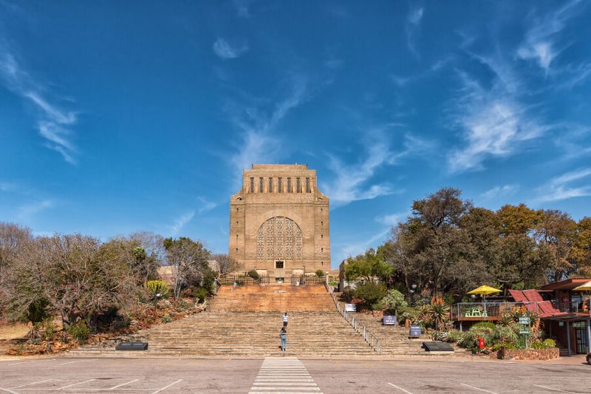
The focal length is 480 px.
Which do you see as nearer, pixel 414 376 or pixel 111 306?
pixel 414 376

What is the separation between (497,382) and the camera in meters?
13.5

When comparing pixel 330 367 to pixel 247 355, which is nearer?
pixel 330 367

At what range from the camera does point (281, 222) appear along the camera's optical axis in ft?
227

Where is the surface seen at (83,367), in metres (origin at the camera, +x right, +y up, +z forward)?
(-7.62, -6.11, 17.14)

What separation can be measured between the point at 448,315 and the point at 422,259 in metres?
8.27

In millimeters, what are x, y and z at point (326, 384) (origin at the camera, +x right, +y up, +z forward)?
(829, -5055, 12883)

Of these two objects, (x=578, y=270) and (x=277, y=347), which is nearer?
(x=277, y=347)

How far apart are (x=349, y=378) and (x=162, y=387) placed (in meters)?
5.55

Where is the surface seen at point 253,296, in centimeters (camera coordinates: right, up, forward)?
(-377, -901, 4303)

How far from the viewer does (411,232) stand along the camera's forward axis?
1741 inches

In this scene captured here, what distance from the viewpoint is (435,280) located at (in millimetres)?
39406

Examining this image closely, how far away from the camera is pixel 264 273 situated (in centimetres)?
6600

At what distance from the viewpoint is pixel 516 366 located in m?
19.1

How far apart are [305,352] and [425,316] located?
1040 cm

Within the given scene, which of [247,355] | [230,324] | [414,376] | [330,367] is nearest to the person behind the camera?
[414,376]

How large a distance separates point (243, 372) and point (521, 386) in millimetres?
8344

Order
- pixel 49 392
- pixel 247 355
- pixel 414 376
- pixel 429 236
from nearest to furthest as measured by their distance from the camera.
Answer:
1. pixel 49 392
2. pixel 414 376
3. pixel 247 355
4. pixel 429 236

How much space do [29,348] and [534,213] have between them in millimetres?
49075

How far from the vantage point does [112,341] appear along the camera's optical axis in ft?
80.8

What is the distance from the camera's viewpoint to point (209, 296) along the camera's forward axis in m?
43.2

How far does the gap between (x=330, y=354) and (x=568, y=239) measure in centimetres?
3865

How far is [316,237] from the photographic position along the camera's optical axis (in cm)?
6894
